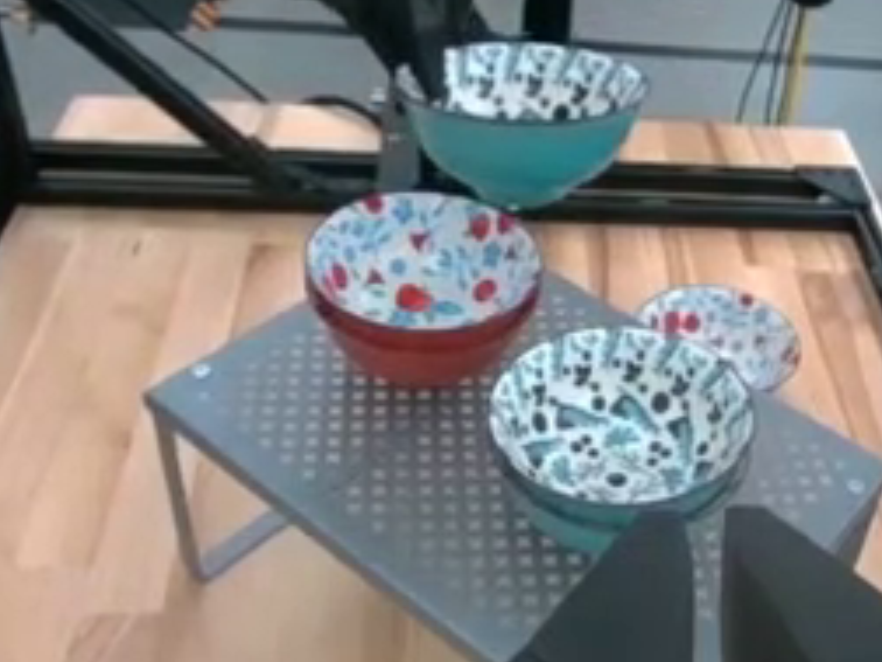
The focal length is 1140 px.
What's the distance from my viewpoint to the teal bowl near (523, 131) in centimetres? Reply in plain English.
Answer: Relative to the camera, the teal bowl near (523, 131) sits at a depth of 55.5cm.
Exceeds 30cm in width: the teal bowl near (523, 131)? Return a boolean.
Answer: False
